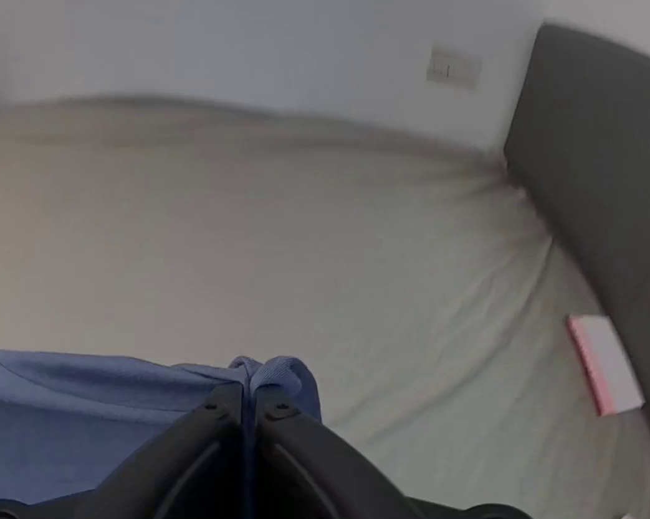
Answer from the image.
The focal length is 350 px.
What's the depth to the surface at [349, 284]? 580 millimeters
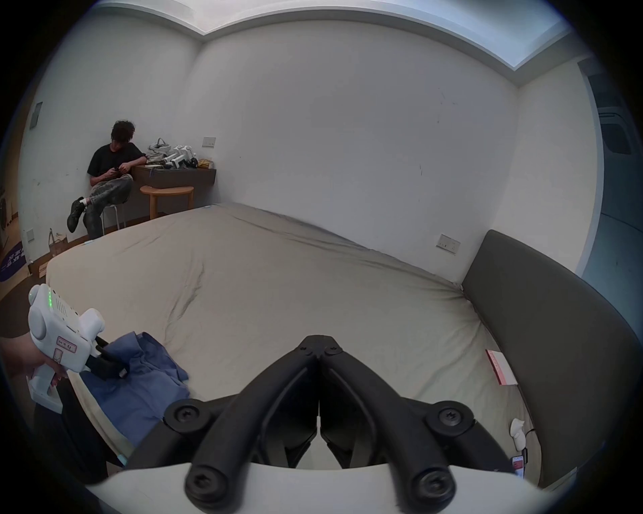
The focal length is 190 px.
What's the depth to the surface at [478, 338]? 661 millimeters
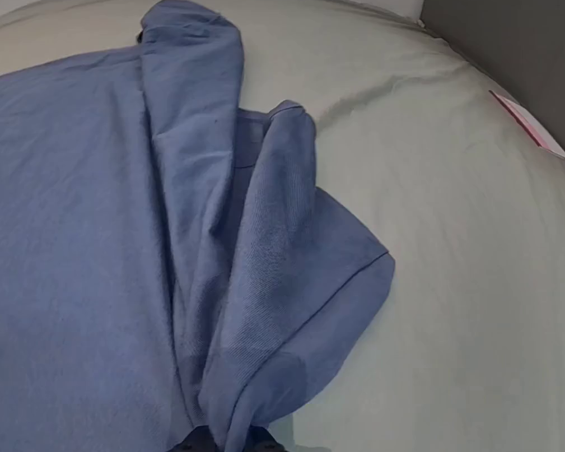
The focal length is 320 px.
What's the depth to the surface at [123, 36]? 454 millimeters
